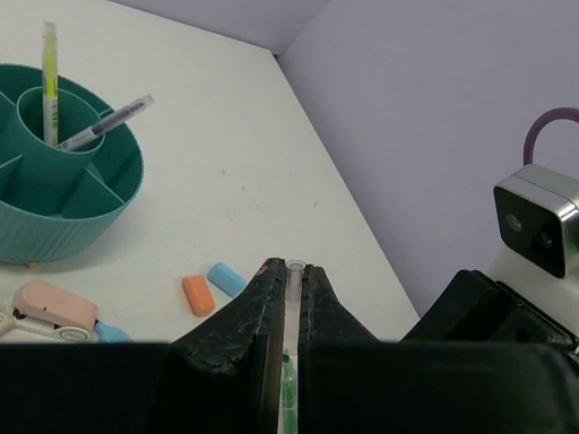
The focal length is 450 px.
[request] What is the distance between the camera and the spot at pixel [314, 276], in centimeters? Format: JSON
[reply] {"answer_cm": 12.8}
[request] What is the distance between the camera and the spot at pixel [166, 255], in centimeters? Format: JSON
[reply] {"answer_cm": 48.3}
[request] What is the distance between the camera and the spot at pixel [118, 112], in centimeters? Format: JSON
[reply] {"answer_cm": 34.6}
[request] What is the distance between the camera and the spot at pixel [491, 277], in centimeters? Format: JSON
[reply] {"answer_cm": 22.4}
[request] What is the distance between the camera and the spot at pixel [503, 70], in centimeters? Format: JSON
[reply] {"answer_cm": 68.7}
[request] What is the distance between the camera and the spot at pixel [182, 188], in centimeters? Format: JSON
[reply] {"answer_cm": 55.1}
